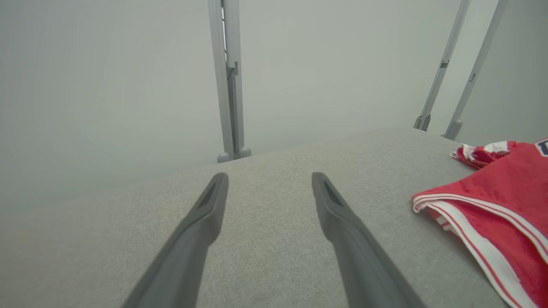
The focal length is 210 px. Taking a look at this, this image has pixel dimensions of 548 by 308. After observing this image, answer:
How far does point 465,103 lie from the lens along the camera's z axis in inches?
39.67

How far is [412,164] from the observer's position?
372mm

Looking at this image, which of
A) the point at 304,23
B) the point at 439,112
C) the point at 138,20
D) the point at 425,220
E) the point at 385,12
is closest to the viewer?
the point at 425,220

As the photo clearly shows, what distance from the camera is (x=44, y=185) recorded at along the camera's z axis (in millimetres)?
467

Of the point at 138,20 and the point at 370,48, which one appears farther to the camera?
the point at 370,48

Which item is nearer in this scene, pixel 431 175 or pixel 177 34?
pixel 431 175

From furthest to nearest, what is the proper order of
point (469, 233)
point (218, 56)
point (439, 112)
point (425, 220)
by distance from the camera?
1. point (439, 112)
2. point (218, 56)
3. point (425, 220)
4. point (469, 233)

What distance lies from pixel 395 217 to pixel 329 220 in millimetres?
216

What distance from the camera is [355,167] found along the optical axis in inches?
13.76

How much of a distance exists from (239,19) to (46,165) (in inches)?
22.55

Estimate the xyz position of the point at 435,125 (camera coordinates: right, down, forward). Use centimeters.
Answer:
(86.5, -20.5, 110.7)

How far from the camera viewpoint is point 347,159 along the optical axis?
37.6 centimetres

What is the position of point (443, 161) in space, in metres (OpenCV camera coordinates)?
(0.321, -0.006, 0.392)

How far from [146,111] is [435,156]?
649mm

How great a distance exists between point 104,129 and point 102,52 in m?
0.169

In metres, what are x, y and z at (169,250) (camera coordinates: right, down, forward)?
(-0.032, 0.026, 0.062)

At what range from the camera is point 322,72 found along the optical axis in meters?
0.692

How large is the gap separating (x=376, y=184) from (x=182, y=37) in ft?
1.692

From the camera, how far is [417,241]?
221 millimetres

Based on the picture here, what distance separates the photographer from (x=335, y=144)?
0.445 m

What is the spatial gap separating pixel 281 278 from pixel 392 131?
1.623 ft

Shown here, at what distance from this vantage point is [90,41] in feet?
1.317
